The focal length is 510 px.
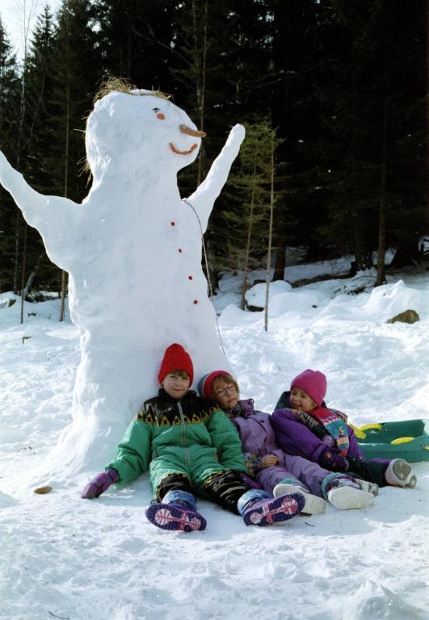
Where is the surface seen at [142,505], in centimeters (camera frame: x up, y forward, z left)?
(-105, 275, 39)

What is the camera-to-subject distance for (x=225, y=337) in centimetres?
885

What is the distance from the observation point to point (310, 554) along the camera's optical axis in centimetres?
199

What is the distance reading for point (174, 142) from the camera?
4062 mm

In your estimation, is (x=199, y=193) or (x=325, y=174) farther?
(x=325, y=174)

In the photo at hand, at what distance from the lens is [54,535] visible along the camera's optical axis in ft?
7.02

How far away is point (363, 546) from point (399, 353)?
565cm

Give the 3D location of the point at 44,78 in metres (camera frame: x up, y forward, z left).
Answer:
(7.62, 16.84, 5.61)

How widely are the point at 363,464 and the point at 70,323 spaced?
503 inches

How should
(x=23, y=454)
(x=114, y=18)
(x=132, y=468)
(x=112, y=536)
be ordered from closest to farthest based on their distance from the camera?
(x=112, y=536), (x=132, y=468), (x=23, y=454), (x=114, y=18)

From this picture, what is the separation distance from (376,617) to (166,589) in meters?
0.68

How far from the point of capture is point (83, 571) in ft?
5.97

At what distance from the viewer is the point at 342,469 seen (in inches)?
123

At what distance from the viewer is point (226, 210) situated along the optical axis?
15492mm

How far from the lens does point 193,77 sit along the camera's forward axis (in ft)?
45.2

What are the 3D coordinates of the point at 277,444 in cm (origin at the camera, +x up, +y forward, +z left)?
(-88, 336, -41)

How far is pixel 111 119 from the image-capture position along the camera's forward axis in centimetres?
396

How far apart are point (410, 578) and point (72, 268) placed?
2.99m

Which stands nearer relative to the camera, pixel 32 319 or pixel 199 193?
pixel 199 193

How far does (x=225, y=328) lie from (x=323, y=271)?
874 centimetres

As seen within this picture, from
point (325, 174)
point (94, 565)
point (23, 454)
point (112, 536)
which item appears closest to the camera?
point (94, 565)

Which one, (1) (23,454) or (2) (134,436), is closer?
(2) (134,436)

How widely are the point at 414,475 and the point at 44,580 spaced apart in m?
2.21
